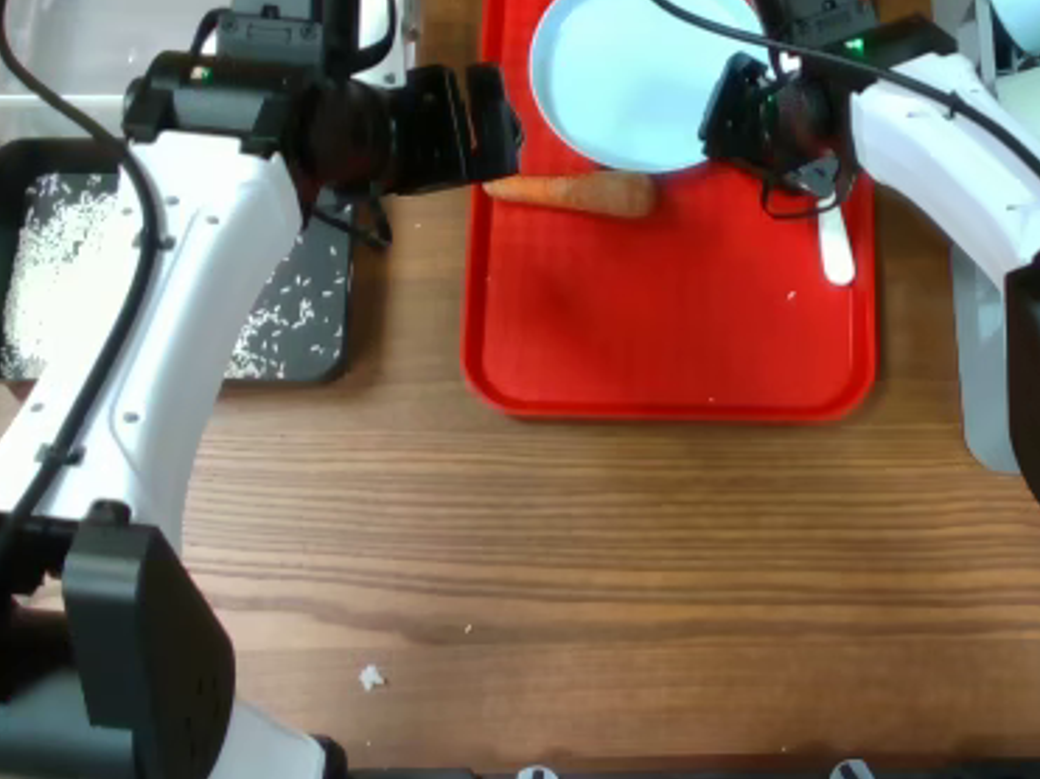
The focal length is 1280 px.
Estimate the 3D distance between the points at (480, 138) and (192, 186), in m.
0.238
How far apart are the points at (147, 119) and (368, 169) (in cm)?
15.4
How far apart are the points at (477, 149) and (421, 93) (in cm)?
4.4
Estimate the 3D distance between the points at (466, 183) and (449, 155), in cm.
1.8
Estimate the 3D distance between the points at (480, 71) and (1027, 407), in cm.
36.4
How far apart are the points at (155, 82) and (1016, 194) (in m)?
0.376
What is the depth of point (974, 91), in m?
0.638
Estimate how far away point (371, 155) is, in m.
0.667
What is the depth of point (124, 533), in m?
0.419
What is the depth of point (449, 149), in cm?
71.0
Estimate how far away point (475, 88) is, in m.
0.731
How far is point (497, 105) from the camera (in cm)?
72.2
